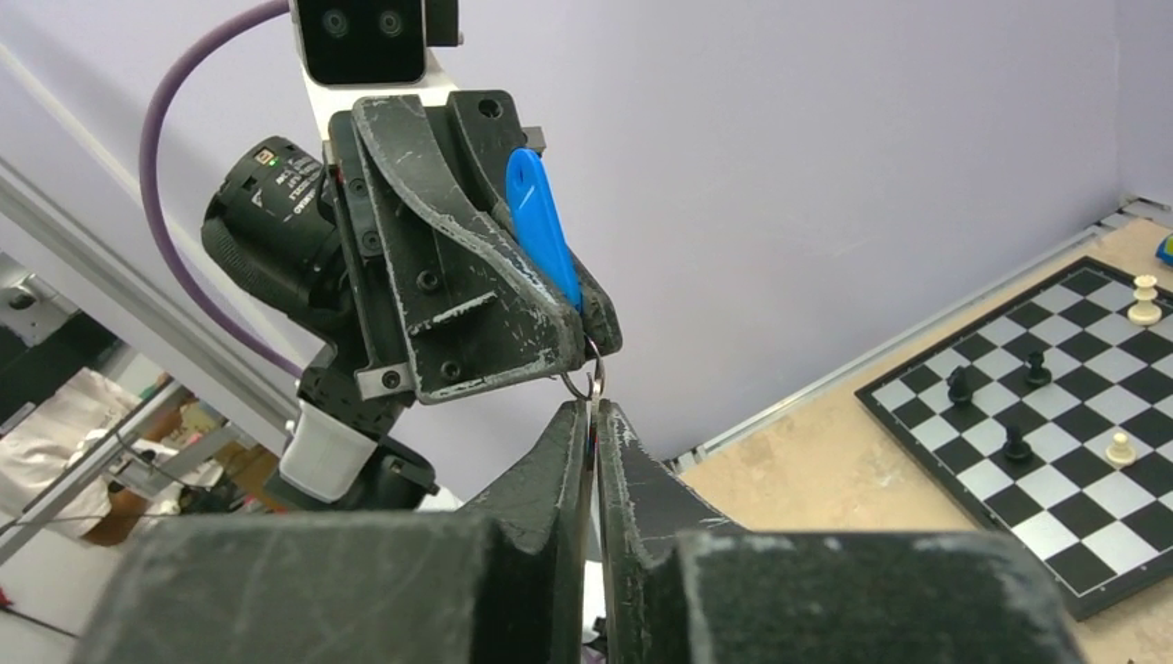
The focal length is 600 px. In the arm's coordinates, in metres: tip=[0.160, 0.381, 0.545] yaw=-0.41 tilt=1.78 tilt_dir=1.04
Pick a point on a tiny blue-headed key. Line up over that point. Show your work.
Tiny blue-headed key: pixel (527, 186)
Where the gripper would land: (589, 446)
Error right in the picture ≈ 0.013 m (measured in the arm's xy plane; from this camera angle, the point appears left of the landing spot)
Error up in the picture ≈ 0.033 m
Picture right, in the arm's axes = (cos(yaw), sin(yaw)) = (cos(-0.41), sin(-0.41)) = (0.917, -0.399)
Picture up, in the arm's axes = (-sin(yaw), cos(yaw)) = (0.399, 0.917)
Move = error right × picture right + error up × picture up = 0.013 × (0.917, -0.399) + 0.033 × (0.399, 0.917) = (0.025, 0.025) m
Target = tip + move = (0.160, 0.381) + (0.025, 0.025) = (0.185, 0.406) m
Distance to move = √(0.025² + 0.025²) = 0.035 m
Lined up to begin with (within 0.02 m)? 0.035 ≥ 0.02, so no
